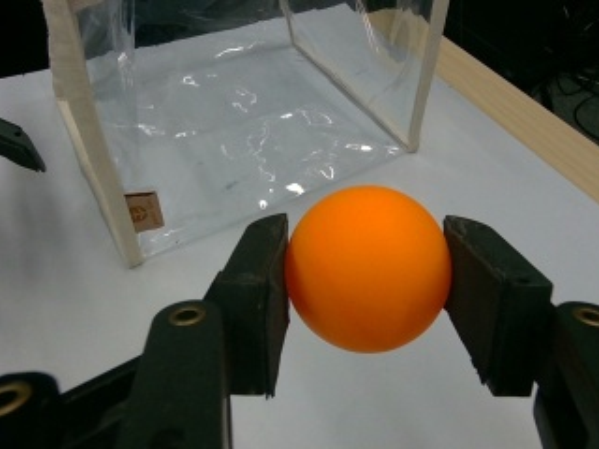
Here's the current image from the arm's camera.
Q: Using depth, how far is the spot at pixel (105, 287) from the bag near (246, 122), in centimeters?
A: roughly 18.4 centimeters
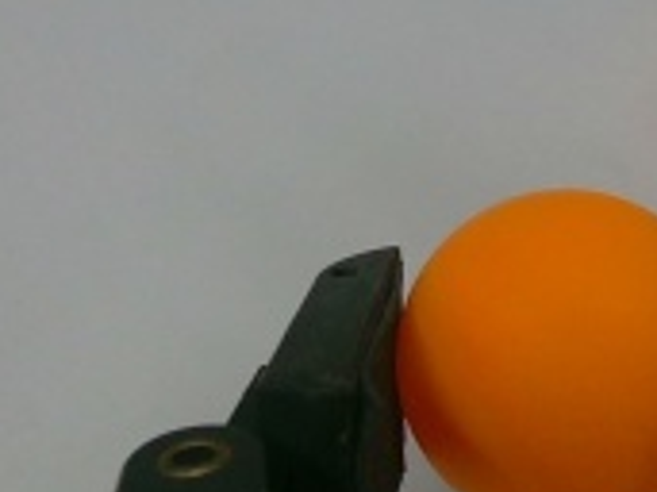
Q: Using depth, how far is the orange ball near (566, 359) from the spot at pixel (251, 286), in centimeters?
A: roughly 10.8 centimeters
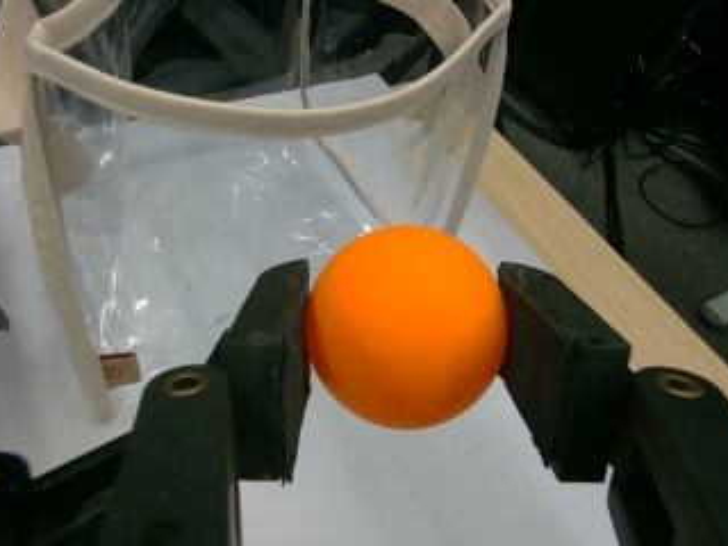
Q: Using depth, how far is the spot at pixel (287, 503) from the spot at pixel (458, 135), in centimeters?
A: roughly 23.4 centimeters
